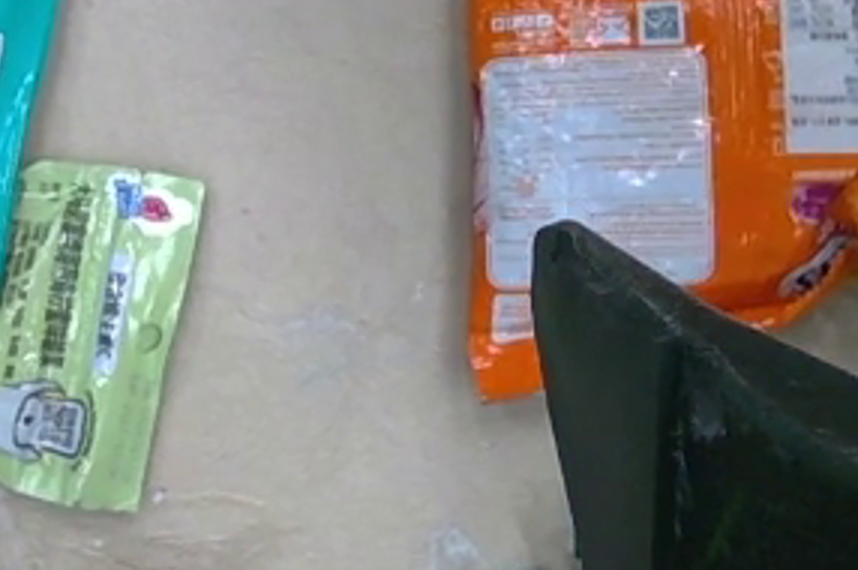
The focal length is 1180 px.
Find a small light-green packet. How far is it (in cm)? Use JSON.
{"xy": [103, 232], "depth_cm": 31.7}
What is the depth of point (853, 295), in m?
0.336
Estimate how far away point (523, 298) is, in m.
0.314
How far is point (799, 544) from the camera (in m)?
0.076
